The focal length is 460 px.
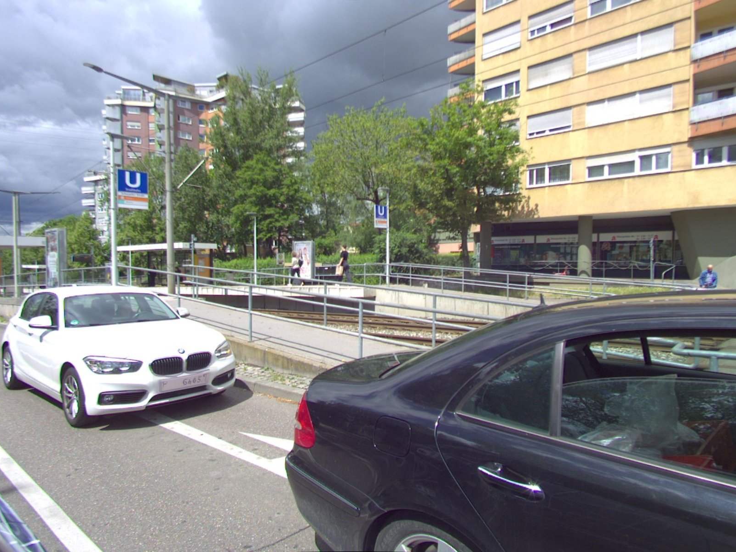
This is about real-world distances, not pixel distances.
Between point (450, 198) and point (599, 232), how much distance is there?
31.5ft

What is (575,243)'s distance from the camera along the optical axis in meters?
29.0

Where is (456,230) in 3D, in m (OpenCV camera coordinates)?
(5.21, -2.60, 27.29)

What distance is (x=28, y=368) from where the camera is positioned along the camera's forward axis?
18.6 ft

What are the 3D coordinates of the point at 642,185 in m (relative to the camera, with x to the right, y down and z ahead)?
(13.44, -4.32, 22.85)

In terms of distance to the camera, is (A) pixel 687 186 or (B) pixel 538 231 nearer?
(A) pixel 687 186

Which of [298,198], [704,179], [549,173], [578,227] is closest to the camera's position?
[704,179]

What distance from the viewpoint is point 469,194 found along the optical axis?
23.5 metres

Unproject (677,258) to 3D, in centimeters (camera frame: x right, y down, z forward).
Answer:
(1681, -92, 2541)

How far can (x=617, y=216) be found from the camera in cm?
2608

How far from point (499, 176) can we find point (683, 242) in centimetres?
975

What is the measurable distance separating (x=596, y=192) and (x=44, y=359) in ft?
82.7

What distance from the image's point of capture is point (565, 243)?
29306mm

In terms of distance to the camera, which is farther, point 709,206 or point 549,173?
point 549,173

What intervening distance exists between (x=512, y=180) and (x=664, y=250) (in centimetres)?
1013

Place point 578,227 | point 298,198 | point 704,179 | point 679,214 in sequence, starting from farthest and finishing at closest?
point 298,198, point 578,227, point 679,214, point 704,179

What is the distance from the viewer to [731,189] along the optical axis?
20487mm

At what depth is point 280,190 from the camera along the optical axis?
51.5 meters

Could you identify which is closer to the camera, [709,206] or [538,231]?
[709,206]

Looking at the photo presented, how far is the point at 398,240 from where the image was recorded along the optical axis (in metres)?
30.4

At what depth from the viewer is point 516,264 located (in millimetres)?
31134

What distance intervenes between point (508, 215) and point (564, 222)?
422 cm

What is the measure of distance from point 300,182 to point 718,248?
138 feet
